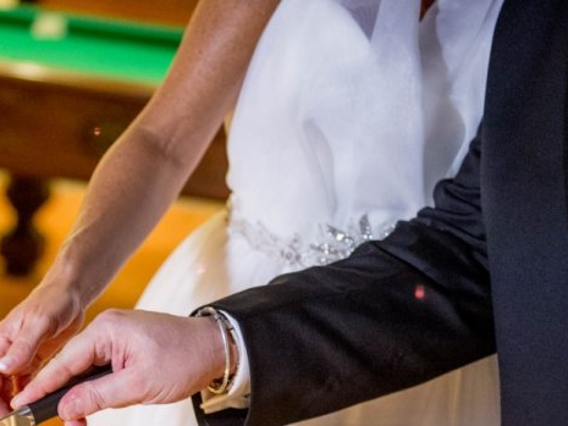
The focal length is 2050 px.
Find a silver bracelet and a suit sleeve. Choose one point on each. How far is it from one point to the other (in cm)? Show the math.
Silver bracelet: pixel (229, 352), depth ≈ 157.8 cm
Suit sleeve: pixel (368, 317), depth ≈ 163.1 cm
Gap in the image plane ≈ 11.7 cm
Depth gap = 163.1 - 157.8 = 5.3 cm
Straight-line distance = sqrt(gap in the image plane^2 + depth gap^2) = sqrt(11.7^2 + 5.3^2) = 12.8 cm
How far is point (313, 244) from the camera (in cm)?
187.2
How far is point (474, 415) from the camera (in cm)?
184.2
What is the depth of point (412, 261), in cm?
165.9
